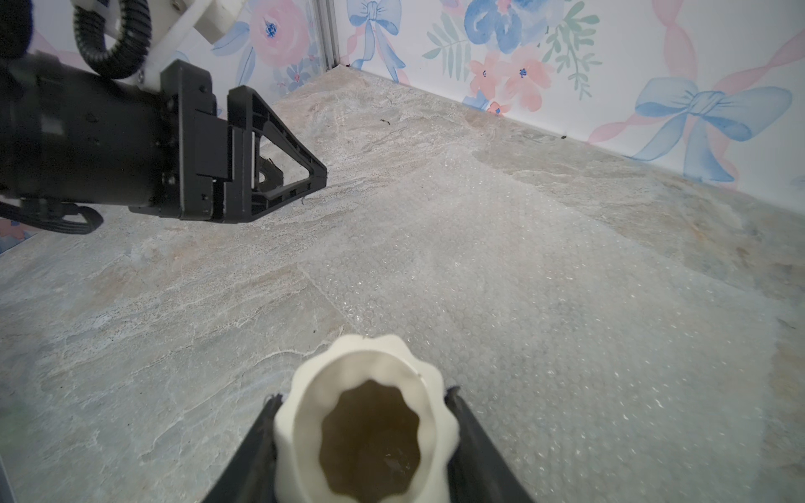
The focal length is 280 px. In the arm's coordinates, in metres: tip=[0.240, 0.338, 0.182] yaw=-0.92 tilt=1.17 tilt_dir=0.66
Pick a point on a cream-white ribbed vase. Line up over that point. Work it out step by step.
Cream-white ribbed vase: pixel (300, 418)
Spot straight below the gripper: (393, 468)
Gap right in the image ~ -0.024 m
Gap up in the image ~ -0.005 m (as if seen from straight overhead; perspective puts the point's pixel above the landing spot)
Image right, in the arm's axes = (cos(yaw), sin(yaw)) = (cos(-0.92), sin(-0.92)) = (0.606, -0.796)
Image up, in the arm's axes = (-sin(yaw), cos(yaw)) = (0.796, 0.606)
Move = gap right * image right + gap up * image up = -0.024 * (0.606, -0.796) + (-0.005) * (0.796, 0.606) = (-0.019, 0.016) m
Target = tip + move = (0.240, 0.338) + (-0.019, 0.016) = (0.221, 0.354) m
Length of the move = sqrt((-0.019)**2 + 0.016**2) = 0.025 m
Already lined up (within 0.02 m)? 0.025 >= 0.02, so no
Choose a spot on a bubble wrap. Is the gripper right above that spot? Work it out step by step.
Bubble wrap: pixel (544, 313)
Spot straight below the gripper: (393, 468)
Gap right in the image ~ 0.161 m
Gap up in the image ~ 0.124 m
Image right, in the arm's axes = (cos(yaw), sin(yaw)) = (cos(-0.92), sin(-0.92)) = (0.606, -0.796)
Image up, in the arm's axes = (-sin(yaw), cos(yaw)) = (0.796, 0.606)
Move = gap right * image right + gap up * image up = 0.161 * (0.606, -0.796) + 0.124 * (0.796, 0.606) = (0.196, -0.053) m
Target = tip + move = (0.240, 0.338) + (0.196, -0.053) = (0.436, 0.285) m
Length of the move = sqrt(0.196**2 + (-0.053)**2) = 0.203 m
Lined up (within 0.02 m)? 0.203 >= 0.02, so no
